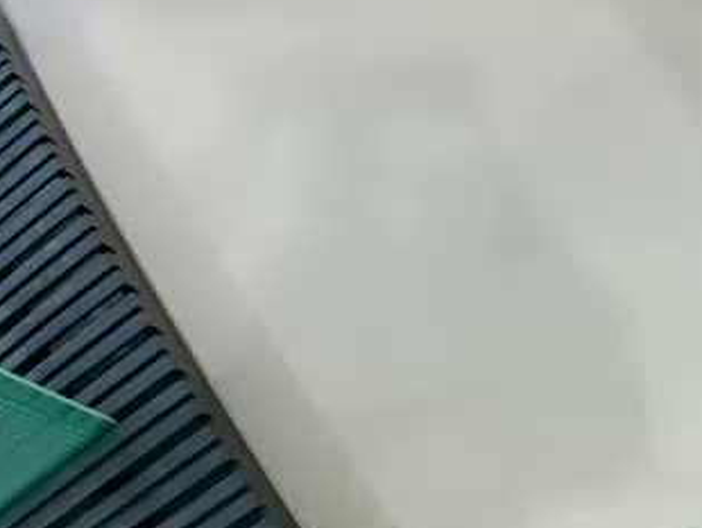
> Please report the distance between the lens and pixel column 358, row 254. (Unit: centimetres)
25.5 cm from the camera.
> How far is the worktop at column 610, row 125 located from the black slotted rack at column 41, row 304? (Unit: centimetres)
Around 18.8 cm, point to point.
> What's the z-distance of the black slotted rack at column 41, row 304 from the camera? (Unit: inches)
Looks like 9.7 in.
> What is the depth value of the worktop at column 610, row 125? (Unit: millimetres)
251 mm from the camera.
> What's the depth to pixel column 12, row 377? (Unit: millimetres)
194 mm, roughly.
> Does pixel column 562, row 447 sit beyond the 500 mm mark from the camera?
no
